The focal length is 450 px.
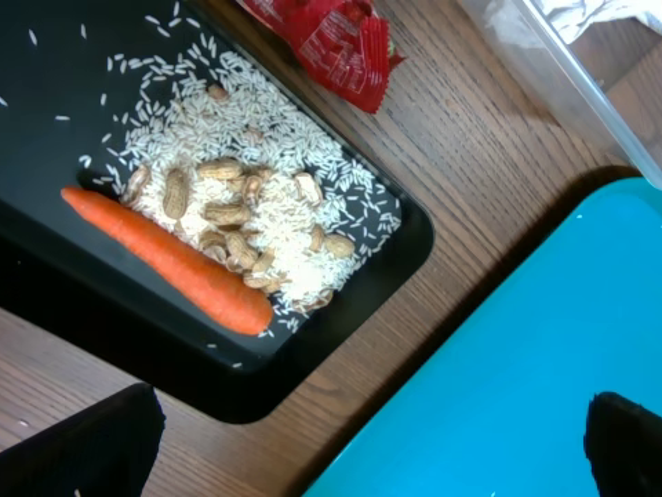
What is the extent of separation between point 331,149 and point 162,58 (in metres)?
0.10

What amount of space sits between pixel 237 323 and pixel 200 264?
0.04 meters

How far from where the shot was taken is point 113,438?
0.08m

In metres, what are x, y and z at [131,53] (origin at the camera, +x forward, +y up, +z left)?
(0.238, 0.100, 0.101)

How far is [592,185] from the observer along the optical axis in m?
0.28

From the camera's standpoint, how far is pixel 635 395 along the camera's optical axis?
1.191 ft

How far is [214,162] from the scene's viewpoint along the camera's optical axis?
25.7cm

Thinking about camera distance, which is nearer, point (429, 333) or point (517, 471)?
point (429, 333)

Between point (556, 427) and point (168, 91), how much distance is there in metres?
0.39

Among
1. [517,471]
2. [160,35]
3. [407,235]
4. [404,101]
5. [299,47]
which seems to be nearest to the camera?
[299,47]

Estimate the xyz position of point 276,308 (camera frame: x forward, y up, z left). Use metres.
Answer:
(0.304, -0.040, 0.036)

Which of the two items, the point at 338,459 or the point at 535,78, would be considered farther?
the point at 338,459

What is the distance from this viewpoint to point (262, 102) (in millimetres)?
250

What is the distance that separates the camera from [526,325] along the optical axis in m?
0.33

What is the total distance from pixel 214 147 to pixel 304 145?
4.9cm

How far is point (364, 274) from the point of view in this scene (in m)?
0.29

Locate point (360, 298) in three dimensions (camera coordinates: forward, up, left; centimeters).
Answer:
(28.4, -3.2, -1.9)

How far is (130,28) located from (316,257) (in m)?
0.15

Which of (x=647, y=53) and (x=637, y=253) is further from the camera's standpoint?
(x=637, y=253)

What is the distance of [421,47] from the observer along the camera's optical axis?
0.24 metres

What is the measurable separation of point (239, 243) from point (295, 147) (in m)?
0.06

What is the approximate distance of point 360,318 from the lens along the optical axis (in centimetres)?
27.6

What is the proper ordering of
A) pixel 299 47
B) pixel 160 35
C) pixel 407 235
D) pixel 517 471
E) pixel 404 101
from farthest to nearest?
pixel 517 471
pixel 407 235
pixel 404 101
pixel 160 35
pixel 299 47
